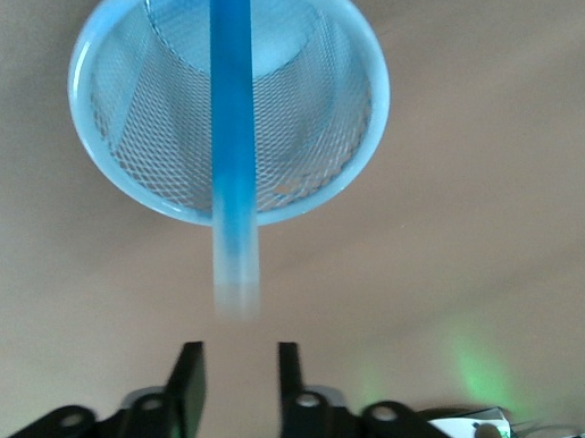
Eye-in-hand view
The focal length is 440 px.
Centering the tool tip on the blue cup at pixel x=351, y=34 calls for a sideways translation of 3.2cm right.
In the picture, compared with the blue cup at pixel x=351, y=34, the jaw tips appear lower.
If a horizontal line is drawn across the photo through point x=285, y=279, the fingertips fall below it.
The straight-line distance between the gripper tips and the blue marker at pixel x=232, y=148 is 8.1cm.
